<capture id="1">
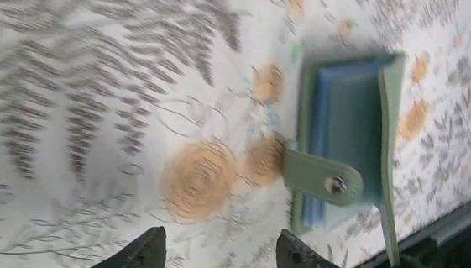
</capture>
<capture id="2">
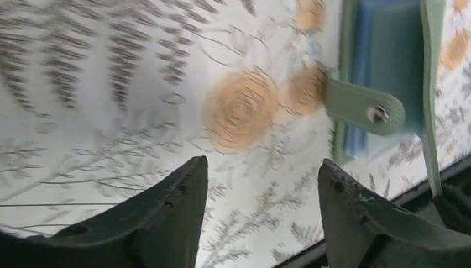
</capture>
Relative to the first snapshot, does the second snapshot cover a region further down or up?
down
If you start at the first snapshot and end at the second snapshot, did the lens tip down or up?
down
